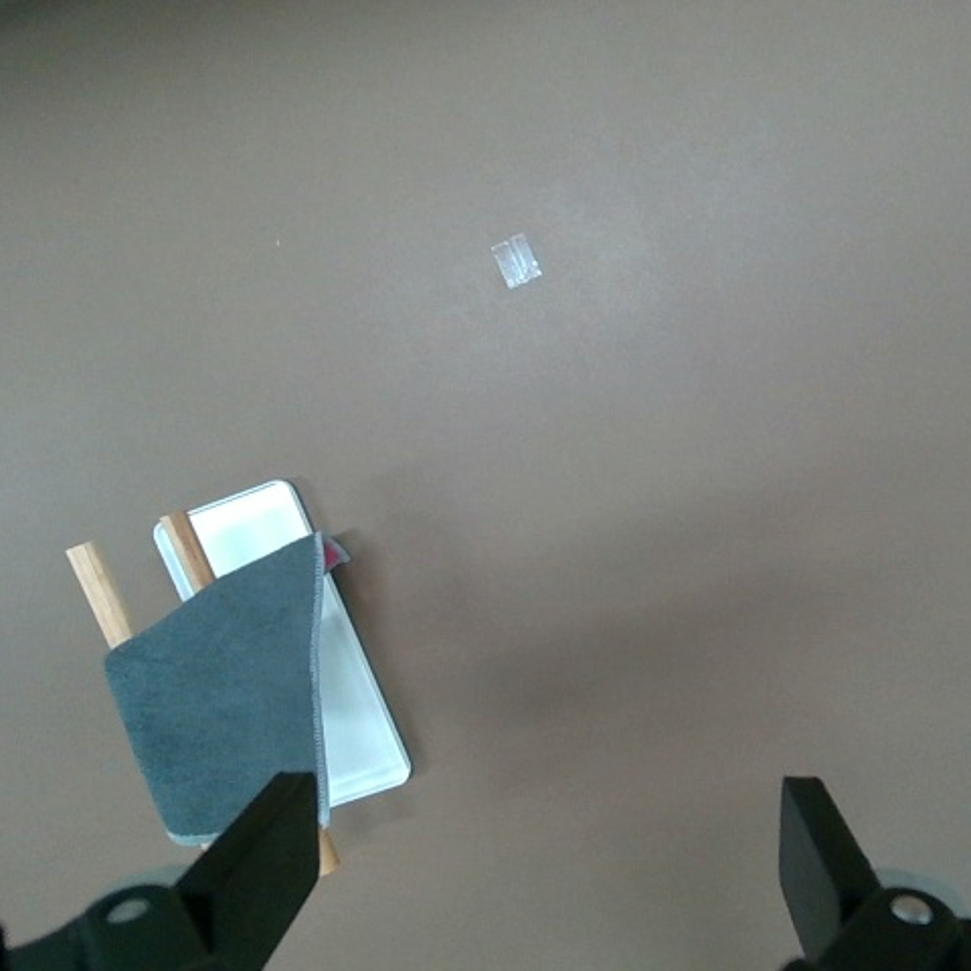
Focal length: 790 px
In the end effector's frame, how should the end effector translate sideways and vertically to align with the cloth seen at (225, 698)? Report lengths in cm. 20.9 cm left; 8.1 cm down.
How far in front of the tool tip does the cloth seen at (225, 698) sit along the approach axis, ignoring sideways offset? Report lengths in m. 0.281 m.
